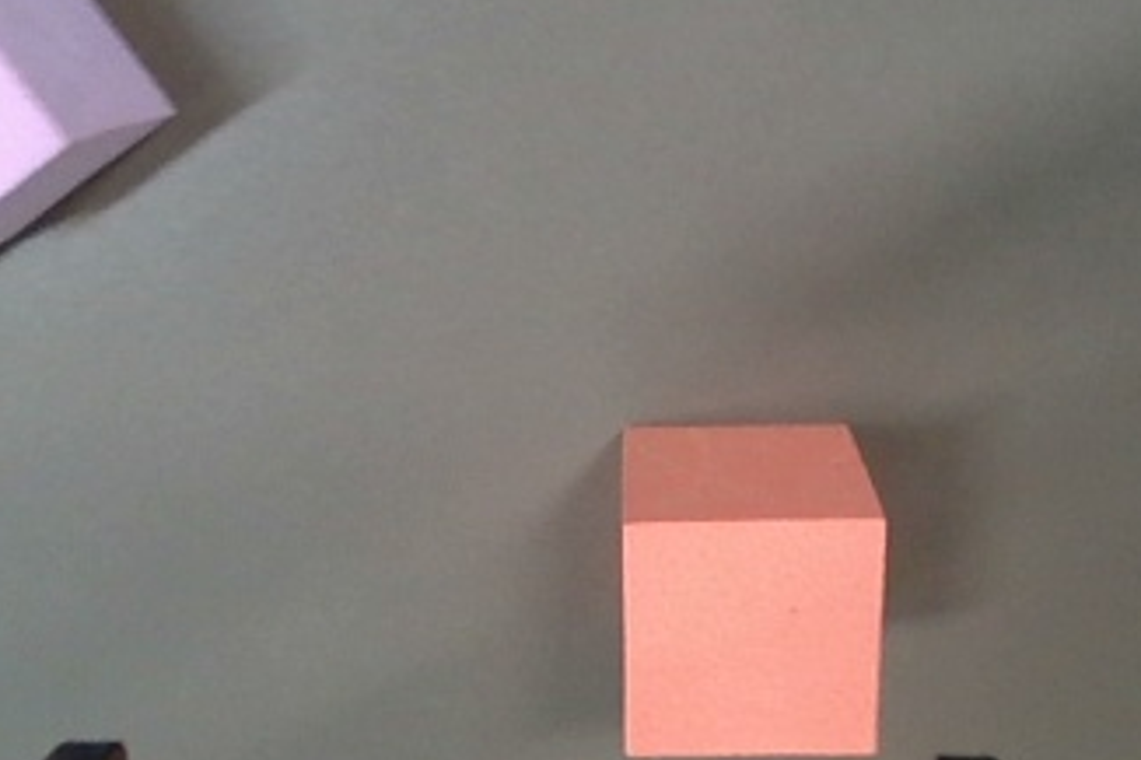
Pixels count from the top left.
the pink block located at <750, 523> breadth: 2.3 inches
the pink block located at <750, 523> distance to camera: 12.0 inches
